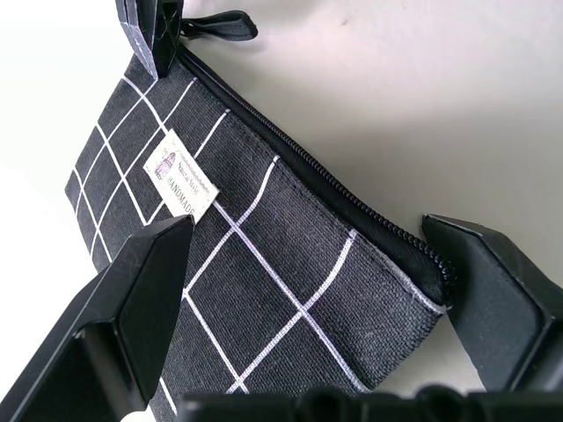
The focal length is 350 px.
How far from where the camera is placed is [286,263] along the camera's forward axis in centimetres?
11.1

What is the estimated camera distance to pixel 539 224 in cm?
9.3

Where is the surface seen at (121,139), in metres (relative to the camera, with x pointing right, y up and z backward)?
(-0.084, 0.039, -0.182)

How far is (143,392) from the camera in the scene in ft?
0.227

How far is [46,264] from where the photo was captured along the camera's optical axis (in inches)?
8.96

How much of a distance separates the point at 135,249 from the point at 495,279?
76 millimetres

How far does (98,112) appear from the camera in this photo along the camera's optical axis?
22.4 centimetres

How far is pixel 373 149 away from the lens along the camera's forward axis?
0.395 ft

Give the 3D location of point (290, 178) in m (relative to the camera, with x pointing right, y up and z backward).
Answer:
(0.003, 0.011, -0.115)

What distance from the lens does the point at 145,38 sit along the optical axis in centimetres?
16.1

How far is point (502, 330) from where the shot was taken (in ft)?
0.227

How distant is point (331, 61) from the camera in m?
0.138

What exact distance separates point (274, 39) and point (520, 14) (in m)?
0.095

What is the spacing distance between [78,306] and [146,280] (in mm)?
12

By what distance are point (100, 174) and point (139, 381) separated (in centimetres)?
14.9

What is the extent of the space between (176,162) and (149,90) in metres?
0.053

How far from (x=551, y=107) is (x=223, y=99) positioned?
0.113 metres

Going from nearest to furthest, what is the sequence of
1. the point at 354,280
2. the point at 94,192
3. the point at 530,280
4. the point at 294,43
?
the point at 530,280, the point at 354,280, the point at 294,43, the point at 94,192

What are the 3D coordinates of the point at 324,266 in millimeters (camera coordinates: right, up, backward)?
(13, -16, -103)

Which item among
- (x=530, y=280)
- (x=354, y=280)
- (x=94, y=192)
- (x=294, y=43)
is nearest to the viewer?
(x=530, y=280)

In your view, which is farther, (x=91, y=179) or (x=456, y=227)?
(x=91, y=179)

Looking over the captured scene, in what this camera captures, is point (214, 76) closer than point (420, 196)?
No
